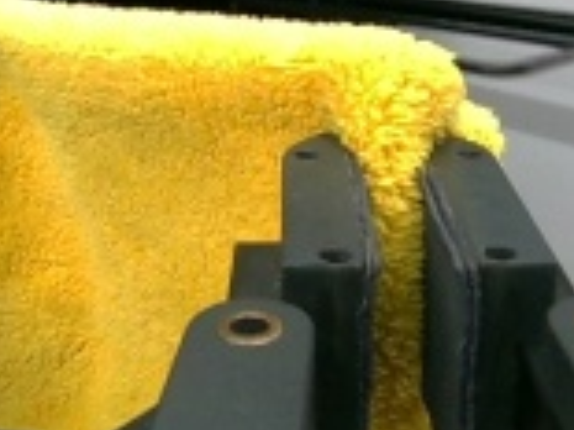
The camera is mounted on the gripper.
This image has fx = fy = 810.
Give the pixel coordinates of the towel. (Use 'unknown' if it's out of view.)
(138,205)
Which of pixel (420,357) and pixel (9,135) is at the greater distance from the camera? Reply in plain English.
My answer is pixel (9,135).
